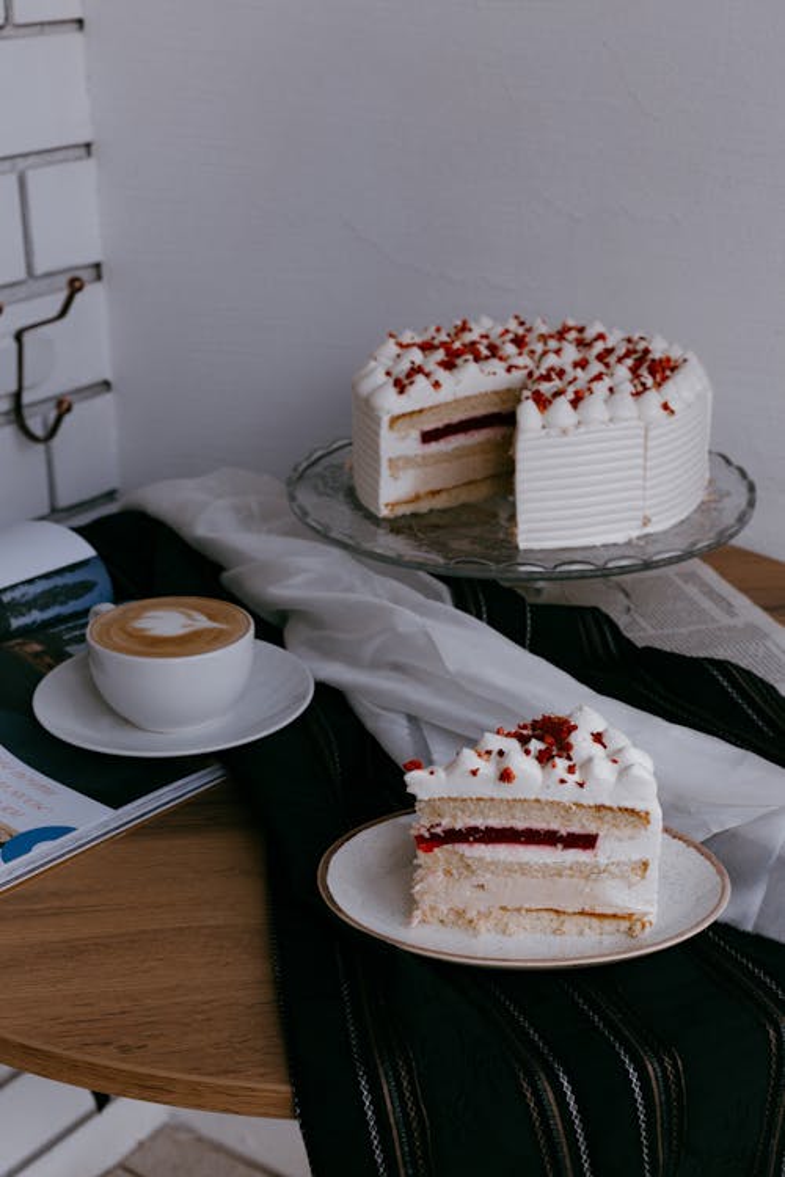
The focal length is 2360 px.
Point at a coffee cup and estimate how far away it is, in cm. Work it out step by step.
Location: (170, 659)
Opposite edges: (88, 659), (251, 658)
Span in the image = √((251 − 88)² + (659 − 658)²) = 163 px
Actual span ≈ 9.0 cm
Depth = focal length × actual span ÷ span in the image = 2360 × 9.0 ÷ 163 = 130.3 cm
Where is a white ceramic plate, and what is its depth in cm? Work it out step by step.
Location: (388, 904)
Opposite edges: (319, 889), (715, 917)
Span in the image = √((715 − 319)² + (917 − 889)²) = 397 px
Actual span ≈ 19.3 cm
Depth = focal length × actual span ÷ span in the image = 2360 × 19.3 ÷ 397 = 114.7 cm
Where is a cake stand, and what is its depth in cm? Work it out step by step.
Location: (495, 528)
Opposite edges: (294, 512), (737, 534)
Span in the image = √((737 − 294)² + (534 − 512)²) = 444 px
Actual span ≈ 28.3 cm
Depth = focal length × actual span ÷ span in the image = 2360 × 28.3 ÷ 444 = 150.4 cm
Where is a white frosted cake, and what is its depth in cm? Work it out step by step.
Location: (534, 429)
Opposite edges: (352, 413), (707, 441)
Span in the image = √((707 − 352)² + (441 − 413)²) = 356 px
Actual span ≈ 23.1 cm
Depth = focal length × actual span ÷ span in the image = 2360 × 23.1 ÷ 356 = 153.1 cm
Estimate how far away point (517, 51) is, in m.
1.64
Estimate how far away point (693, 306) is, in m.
1.65
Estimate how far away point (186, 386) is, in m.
1.94
